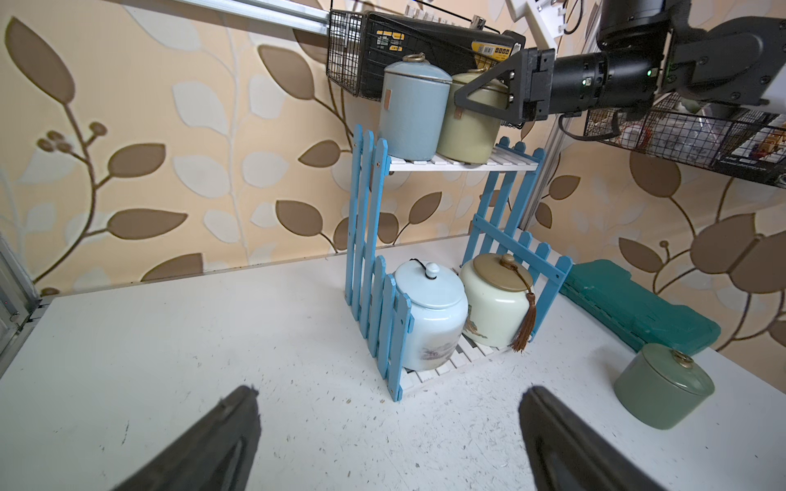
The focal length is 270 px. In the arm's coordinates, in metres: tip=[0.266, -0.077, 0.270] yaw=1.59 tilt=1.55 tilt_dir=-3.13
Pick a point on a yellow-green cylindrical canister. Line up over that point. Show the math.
Yellow-green cylindrical canister: at (466, 132)
Spot straight below the gripper: below the picture
Gap right in the picture: about 0.089 m
Gap up in the picture: about 0.312 m
Picture right, in the arm's axes = (cos(yaw), sin(yaw)) = (cos(1.59), sin(1.59)) = (-0.019, 1.000)
Picture up, in the arm's axes = (-sin(yaw), cos(yaw)) = (-1.000, -0.019)
Move = gap right * picture right + gap up * picture up = 0.089 * (-0.019, 1.000) + 0.312 * (-1.000, -0.019) = (-0.314, 0.083) m
New position = tip + move = (0.266, -0.077) + (-0.314, 0.083) = (-0.048, 0.006) m
Distance to move = sqrt((-0.314)^2 + 0.083^2) = 0.325 m
Lined up already (within 0.02 m)? 0.325 >= 0.02, so no
